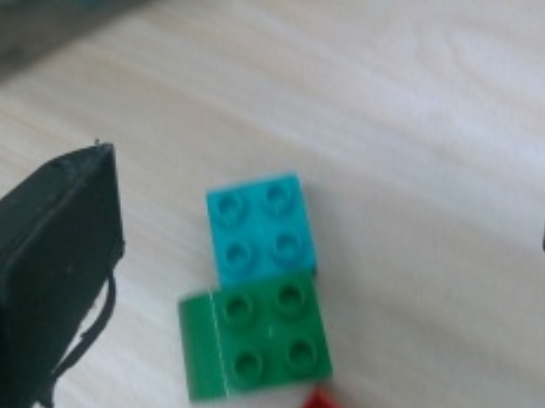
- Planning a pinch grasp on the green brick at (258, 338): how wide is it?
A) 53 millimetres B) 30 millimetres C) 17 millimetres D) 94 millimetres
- B
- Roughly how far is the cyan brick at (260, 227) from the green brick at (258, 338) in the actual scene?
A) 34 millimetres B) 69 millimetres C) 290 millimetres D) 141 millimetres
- A
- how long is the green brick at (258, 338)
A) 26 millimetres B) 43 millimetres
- B
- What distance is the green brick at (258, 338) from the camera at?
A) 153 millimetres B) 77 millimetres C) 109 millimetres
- A
